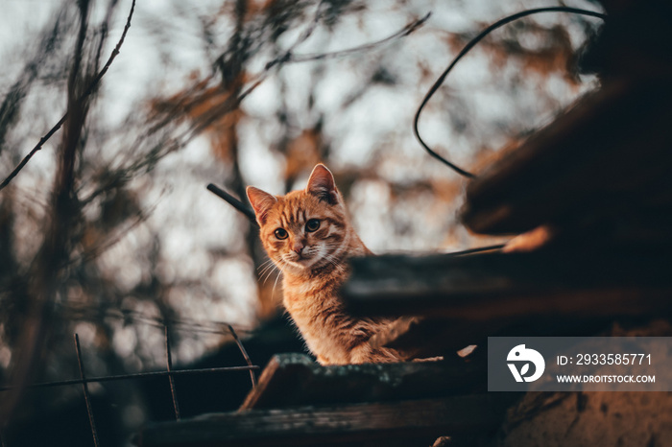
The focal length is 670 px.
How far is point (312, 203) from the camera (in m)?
0.838
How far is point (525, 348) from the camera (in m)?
0.477
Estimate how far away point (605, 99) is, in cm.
33.7
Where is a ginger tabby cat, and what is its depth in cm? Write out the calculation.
Position in the image: (318, 268)
Edges: (291, 193), (352, 362)
Apparent size = sqrt((352 - 291)**2 + (362 - 193)**2) = 180 px
Real size ~ 21.0 cm
Distance from the camera = focal length * real size / apparent size = 670 * 21.0 / 180 = 78.2 cm
